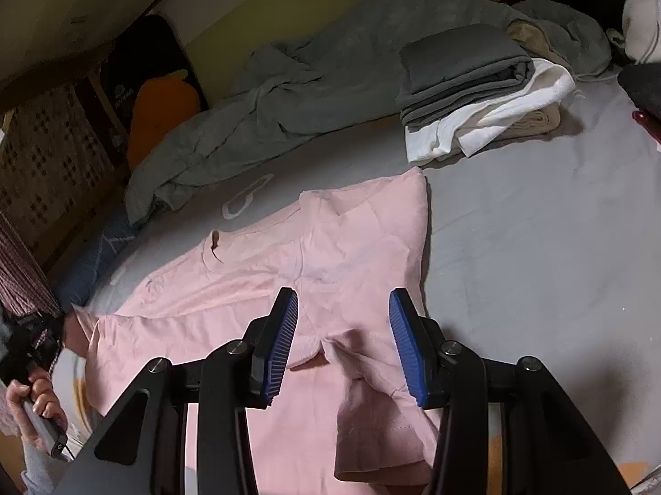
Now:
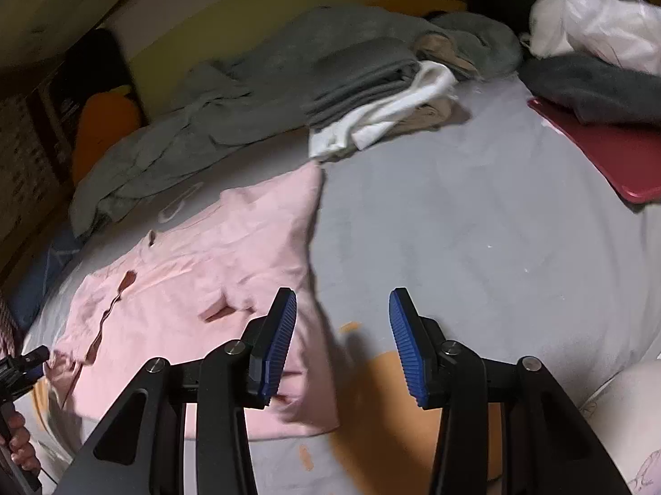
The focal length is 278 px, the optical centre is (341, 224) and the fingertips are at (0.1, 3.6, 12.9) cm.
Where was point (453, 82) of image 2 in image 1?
[573, 87]
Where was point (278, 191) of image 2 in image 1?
[375, 203]
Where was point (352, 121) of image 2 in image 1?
[458, 122]
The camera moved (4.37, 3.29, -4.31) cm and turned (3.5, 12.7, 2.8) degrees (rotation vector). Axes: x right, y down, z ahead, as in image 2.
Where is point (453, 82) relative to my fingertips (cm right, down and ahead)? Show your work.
Match in image 1: (573, 87)
Lens distortion: too large to triangulate
Depth by eye ≈ 26.1 cm
Right of the camera ≈ 12.4 cm
Down from the camera ≈ -15.8 cm
Offset = (right, down, depth) − fingertips = (12.4, -15.8, 26.1) − (0.1, 3.6, 12.9) = (12.3, -19.4, 13.2) cm
Between the fingers? no
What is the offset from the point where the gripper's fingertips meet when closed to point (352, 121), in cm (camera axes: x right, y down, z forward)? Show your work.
Match in image 1: (458, 122)
Lens distortion: too large to triangulate
Depth by eye ≈ 32.1 cm
Right of the camera ≈ 1.3 cm
Down from the camera ≈ -12.5 cm
Offset = (right, down, depth) − fingertips = (1.3, -12.5, 32.1) − (0.1, 3.6, 12.9) = (1.2, -16.1, 19.2) cm
Between the fingers? no
